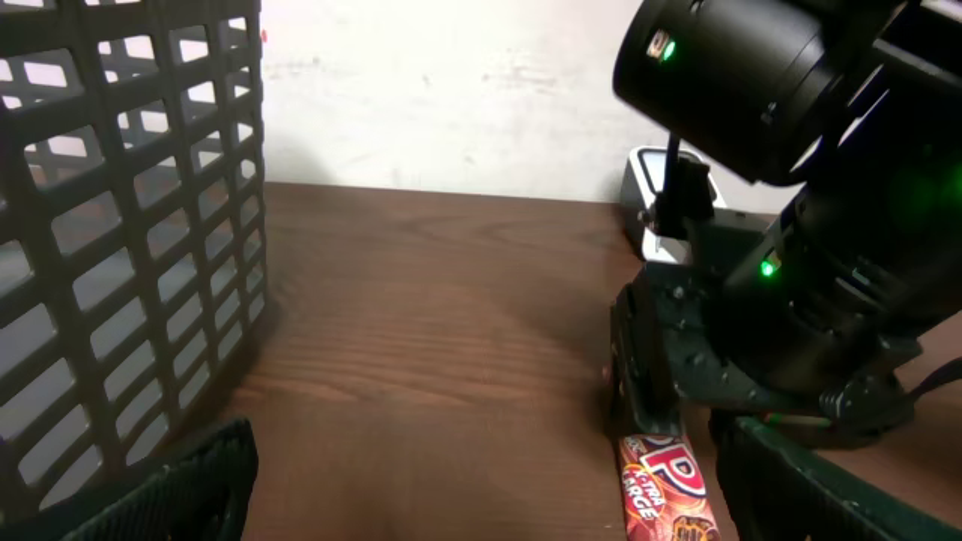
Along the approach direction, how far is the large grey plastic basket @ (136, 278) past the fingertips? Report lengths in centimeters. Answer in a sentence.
For the fingertips to be even with the large grey plastic basket @ (136, 278), the arm must advance 9.7 cm.
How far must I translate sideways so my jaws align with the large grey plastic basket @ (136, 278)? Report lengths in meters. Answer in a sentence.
The arm's lateral step to align the jaws with the large grey plastic basket @ (136, 278) is 0.136 m left.
